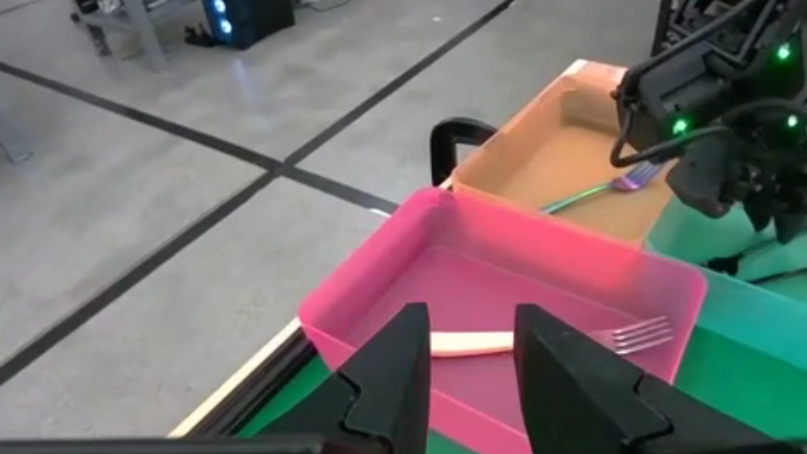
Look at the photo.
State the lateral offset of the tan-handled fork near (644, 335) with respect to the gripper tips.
It's 0.166 m to the right.
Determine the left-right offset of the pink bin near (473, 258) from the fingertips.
Maybe 0.039 m to the right.
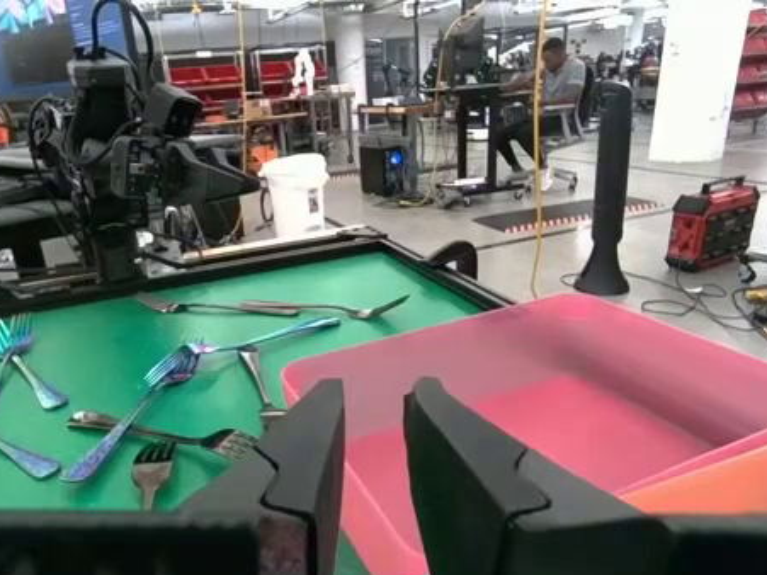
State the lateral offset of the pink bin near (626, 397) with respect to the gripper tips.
It's 0.203 m to the right.
